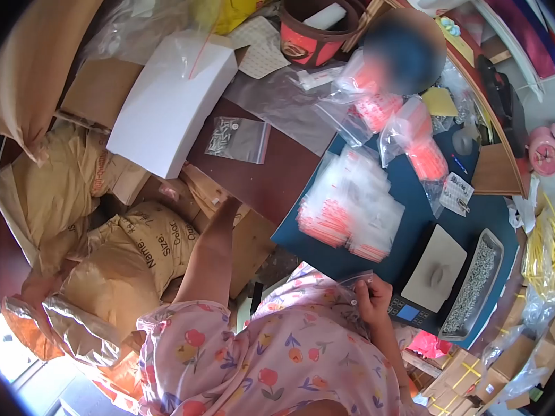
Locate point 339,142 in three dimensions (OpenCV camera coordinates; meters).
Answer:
(0.103, -0.111, 0.337)

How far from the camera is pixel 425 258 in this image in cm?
33.1

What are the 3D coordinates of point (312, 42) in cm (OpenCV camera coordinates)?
(5.0, -25.3, 25.0)

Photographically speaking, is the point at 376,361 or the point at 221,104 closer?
the point at 376,361

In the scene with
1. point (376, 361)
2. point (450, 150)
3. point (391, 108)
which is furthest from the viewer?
point (450, 150)

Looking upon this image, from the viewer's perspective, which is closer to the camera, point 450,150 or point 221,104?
point 221,104

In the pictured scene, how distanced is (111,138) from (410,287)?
0.59m

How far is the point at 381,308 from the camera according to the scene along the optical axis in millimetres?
297

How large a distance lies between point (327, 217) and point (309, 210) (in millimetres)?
30

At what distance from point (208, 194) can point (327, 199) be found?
0.49 metres

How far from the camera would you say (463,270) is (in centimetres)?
36.3

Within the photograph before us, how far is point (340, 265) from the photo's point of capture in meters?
0.35

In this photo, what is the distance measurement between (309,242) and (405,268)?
0.675 ft

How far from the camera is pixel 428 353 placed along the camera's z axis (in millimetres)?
547

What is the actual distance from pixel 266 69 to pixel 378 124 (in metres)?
0.22

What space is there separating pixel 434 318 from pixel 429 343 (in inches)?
14.63

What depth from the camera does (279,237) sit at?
0.34 m

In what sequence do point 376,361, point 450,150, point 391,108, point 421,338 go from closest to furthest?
point 376,361 < point 391,108 < point 450,150 < point 421,338

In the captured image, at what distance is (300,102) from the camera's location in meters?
0.33

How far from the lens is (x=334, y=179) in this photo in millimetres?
336

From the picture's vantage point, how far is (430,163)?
324mm

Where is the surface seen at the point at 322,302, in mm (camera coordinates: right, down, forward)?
(97, 205, 423)

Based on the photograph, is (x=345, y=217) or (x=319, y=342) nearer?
(x=319, y=342)
